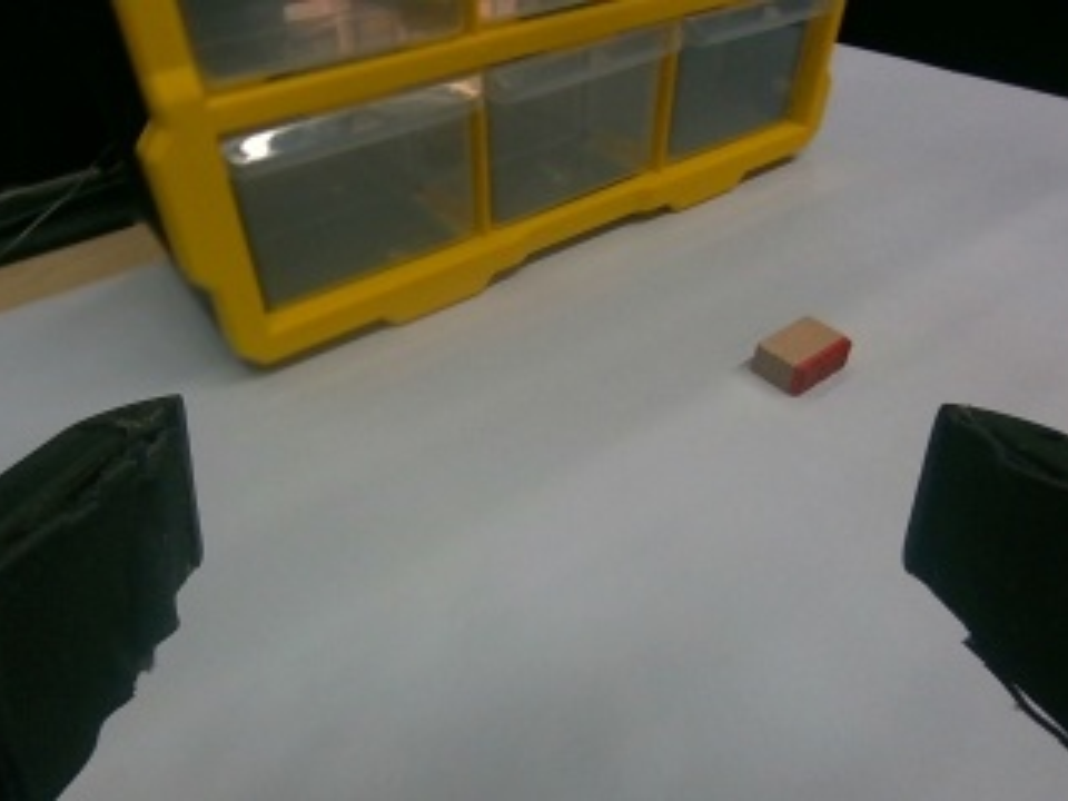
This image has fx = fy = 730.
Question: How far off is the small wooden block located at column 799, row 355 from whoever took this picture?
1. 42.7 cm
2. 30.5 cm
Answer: 2. 30.5 cm

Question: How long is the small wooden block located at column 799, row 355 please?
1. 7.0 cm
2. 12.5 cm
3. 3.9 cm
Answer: 3. 3.9 cm

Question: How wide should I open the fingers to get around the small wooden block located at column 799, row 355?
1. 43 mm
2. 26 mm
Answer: 2. 26 mm

